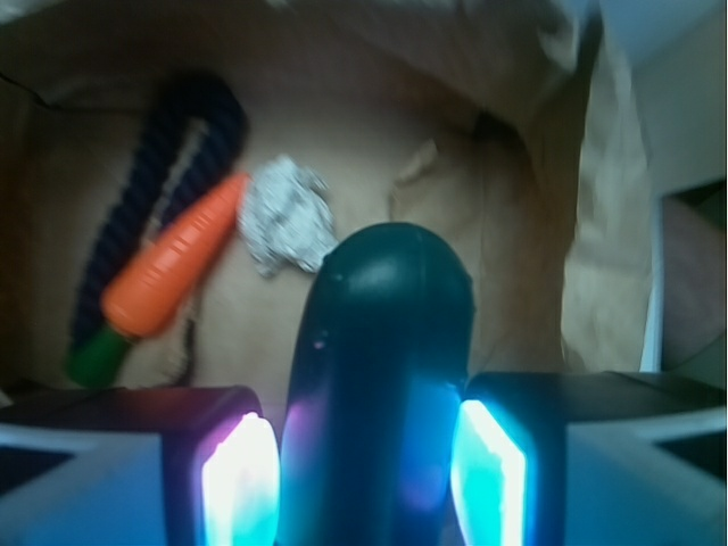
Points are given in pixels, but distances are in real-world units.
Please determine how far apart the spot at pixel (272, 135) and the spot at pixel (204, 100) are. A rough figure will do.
43 mm
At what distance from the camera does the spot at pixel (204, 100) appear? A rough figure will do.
211 mm
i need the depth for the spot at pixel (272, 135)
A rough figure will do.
220 mm
